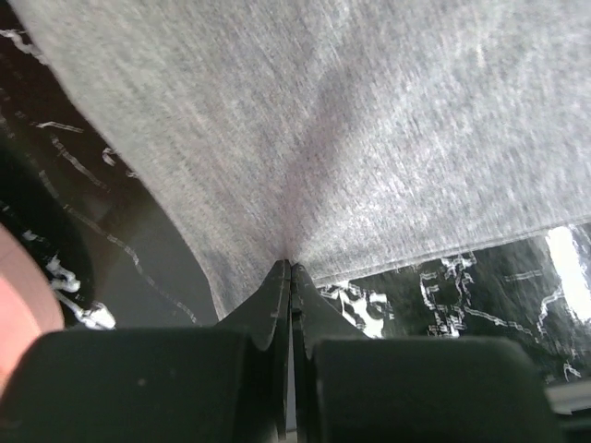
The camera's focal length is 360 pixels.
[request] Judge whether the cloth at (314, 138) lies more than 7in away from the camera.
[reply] No
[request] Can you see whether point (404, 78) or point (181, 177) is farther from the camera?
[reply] Point (181, 177)
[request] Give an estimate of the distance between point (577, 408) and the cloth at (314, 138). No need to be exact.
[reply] 9in
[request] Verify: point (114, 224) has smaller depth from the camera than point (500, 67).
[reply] No
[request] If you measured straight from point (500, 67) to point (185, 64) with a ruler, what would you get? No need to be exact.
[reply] 4in
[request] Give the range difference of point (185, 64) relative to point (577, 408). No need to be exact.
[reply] -4in
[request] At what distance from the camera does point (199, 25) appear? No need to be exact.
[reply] 4in
